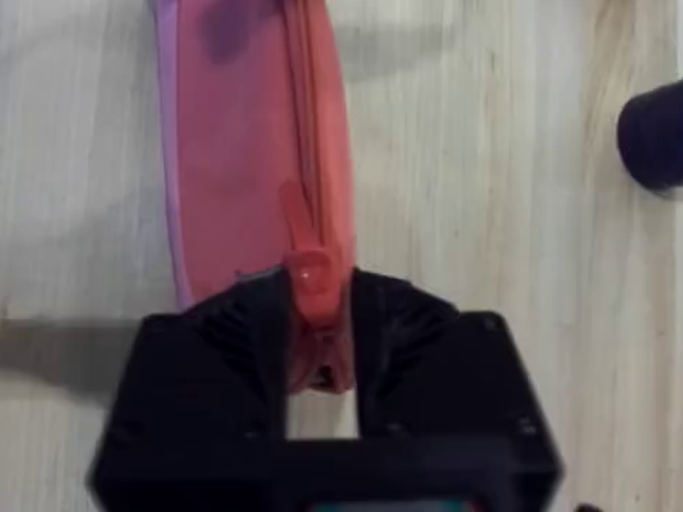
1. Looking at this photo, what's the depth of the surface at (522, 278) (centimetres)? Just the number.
35.0
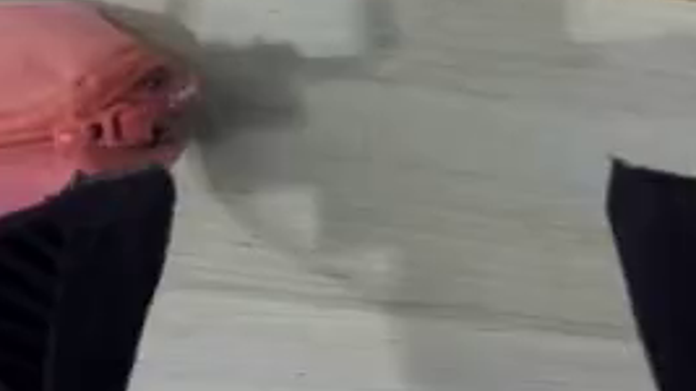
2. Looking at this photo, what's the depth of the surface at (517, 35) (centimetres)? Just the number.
35.0
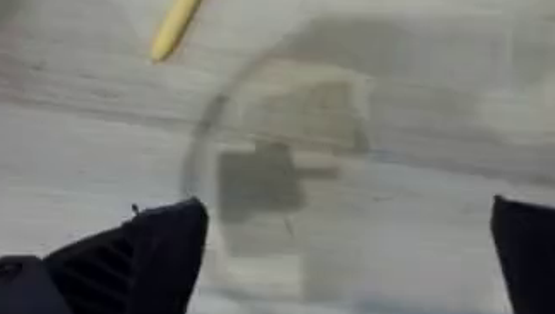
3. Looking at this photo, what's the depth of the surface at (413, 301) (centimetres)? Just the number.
35.6
